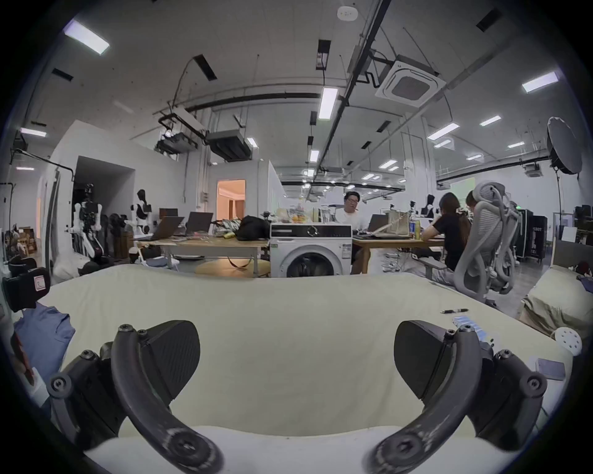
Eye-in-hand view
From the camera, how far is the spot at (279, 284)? Looks like 0.81 m.
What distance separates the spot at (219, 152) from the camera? 4.89 m.
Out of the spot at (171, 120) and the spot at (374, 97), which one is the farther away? I think the spot at (374, 97).
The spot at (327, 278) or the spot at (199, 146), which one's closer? It's the spot at (327, 278).
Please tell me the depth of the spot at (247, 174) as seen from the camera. Approximately 5.87 m.
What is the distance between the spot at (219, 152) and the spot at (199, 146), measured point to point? Somewhere around 1.06 m.
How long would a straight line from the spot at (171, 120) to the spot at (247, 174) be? Estimated: 3.24 m.
